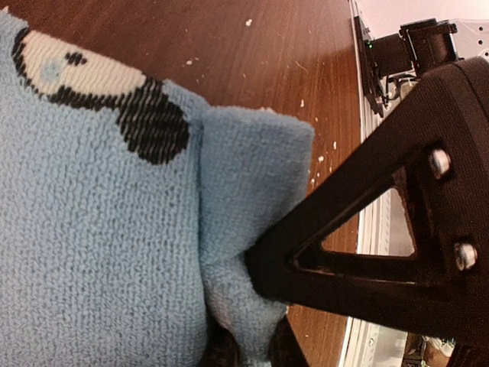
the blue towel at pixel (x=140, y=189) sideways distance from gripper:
0.030 m to the left
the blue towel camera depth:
0.063 m
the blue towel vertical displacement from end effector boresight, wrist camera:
0.061 m up
